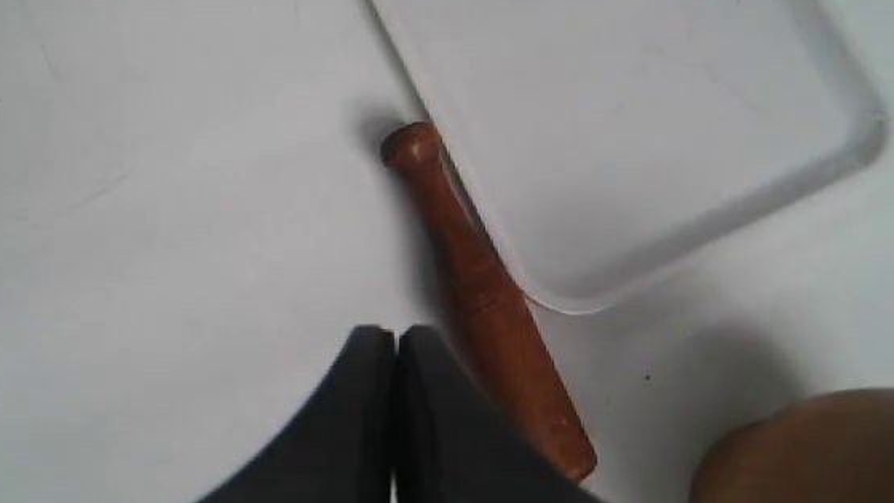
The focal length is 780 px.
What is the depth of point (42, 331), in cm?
29.9
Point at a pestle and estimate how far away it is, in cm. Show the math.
Location: (486, 302)
Endpoints: (449, 322), (520, 290)
Span in pixels = sqrt((520 - 449)^2 + (322 - 290)^2) = 78 px
True span ≈ 3.0 cm
Distance from the camera = focal length * true span / span in pixels = 780 * 3.0 / 78 = 30.0 cm
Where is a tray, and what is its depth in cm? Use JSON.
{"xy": [594, 45], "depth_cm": 36.1}
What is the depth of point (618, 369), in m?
0.328
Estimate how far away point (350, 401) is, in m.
0.091
